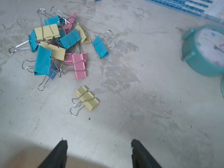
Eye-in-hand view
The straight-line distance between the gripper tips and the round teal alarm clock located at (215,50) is 14.1 in.
